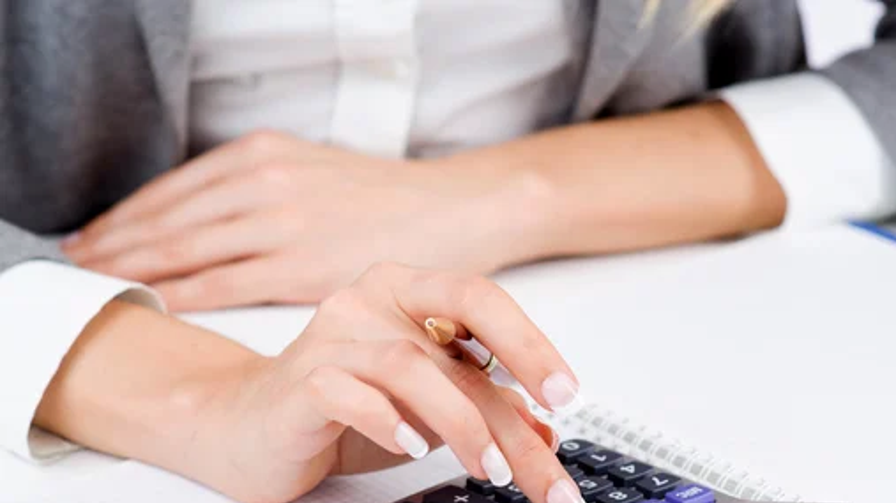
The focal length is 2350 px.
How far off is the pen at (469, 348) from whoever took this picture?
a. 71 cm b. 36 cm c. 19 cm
a. 71 cm
